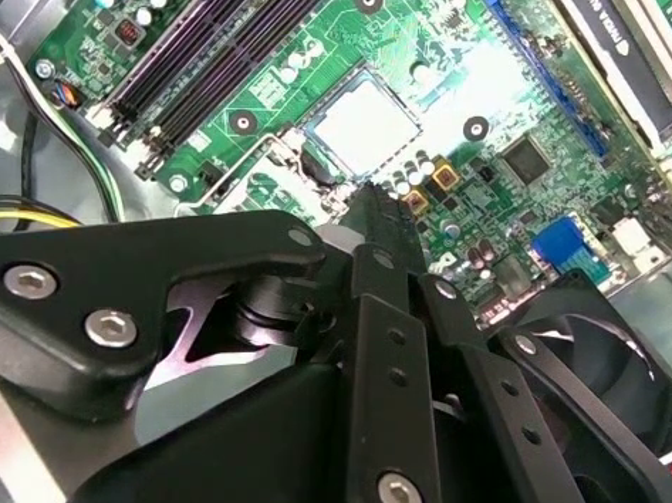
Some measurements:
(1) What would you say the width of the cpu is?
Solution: 3.5 cm
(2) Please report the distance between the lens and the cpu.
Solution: 25.0 cm
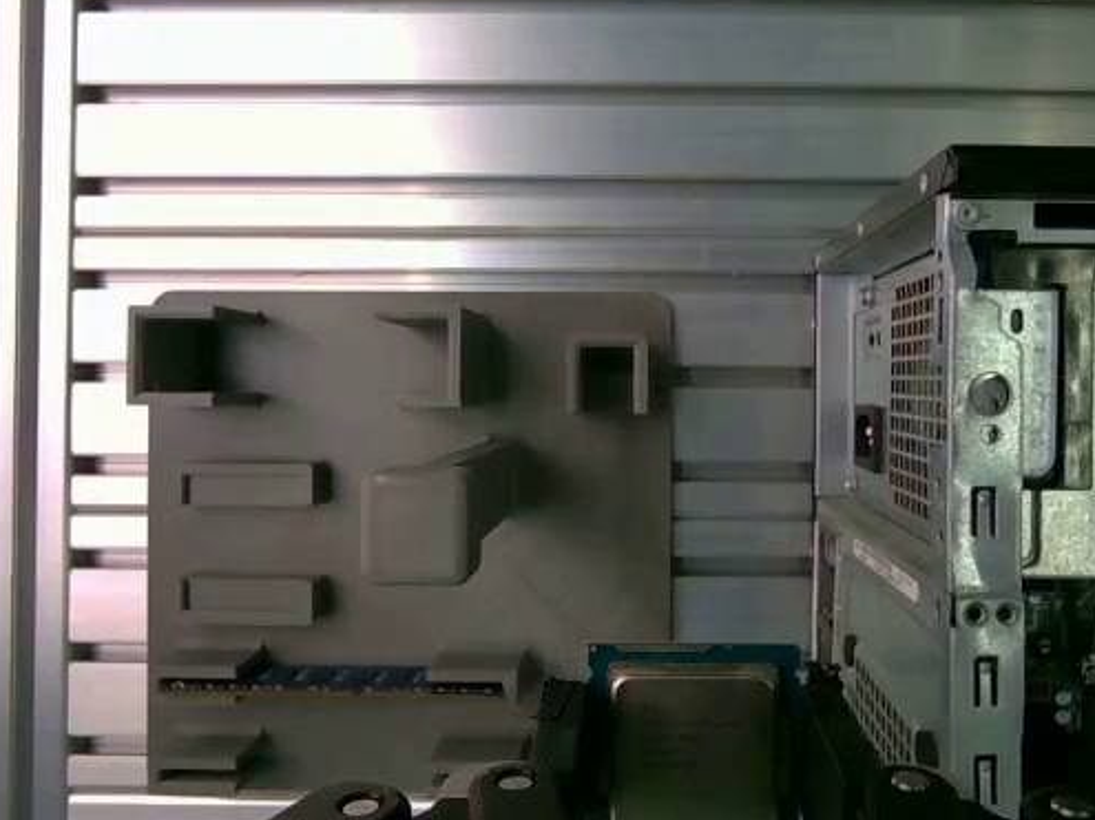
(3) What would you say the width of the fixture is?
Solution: 21.9 cm
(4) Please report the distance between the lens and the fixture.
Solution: 22.3 cm
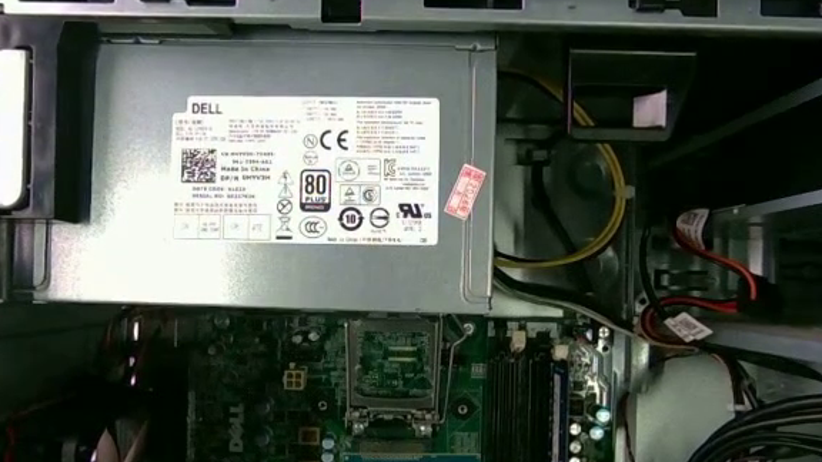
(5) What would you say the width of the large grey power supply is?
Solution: 7.8 cm
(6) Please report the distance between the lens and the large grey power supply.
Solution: 16.3 cm
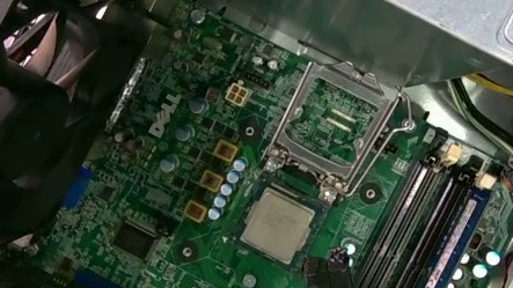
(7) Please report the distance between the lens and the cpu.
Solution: 24.8 cm
